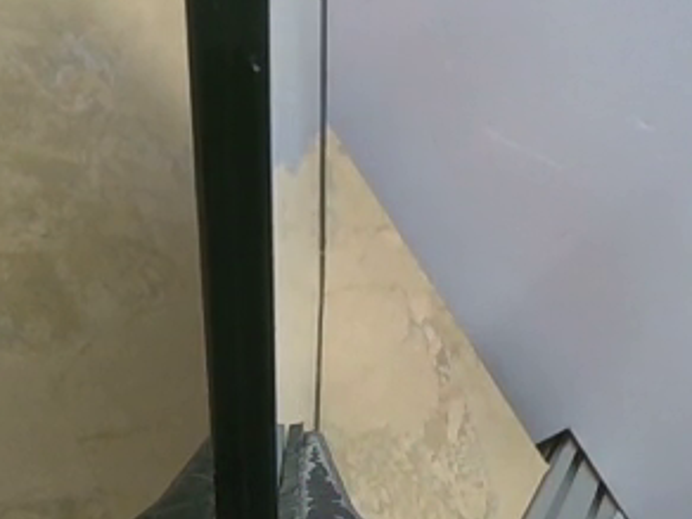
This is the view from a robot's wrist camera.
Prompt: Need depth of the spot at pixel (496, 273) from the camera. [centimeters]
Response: The distance from the camera to the spot at pixel (496, 273) is 67.2cm.

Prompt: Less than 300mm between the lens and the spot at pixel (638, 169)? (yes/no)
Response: no

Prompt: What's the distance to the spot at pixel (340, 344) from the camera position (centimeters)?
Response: In camera coordinates, the spot at pixel (340, 344) has a depth of 50.6cm.

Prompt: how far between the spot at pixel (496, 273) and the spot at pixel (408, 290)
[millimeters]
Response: The distance of the spot at pixel (496, 273) from the spot at pixel (408, 290) is about 90mm.

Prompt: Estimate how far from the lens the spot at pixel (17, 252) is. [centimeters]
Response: The distance between the lens and the spot at pixel (17, 252) is 35.4cm.

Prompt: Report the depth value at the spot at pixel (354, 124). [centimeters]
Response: The camera is separated from the spot at pixel (354, 124) by 69.1cm.

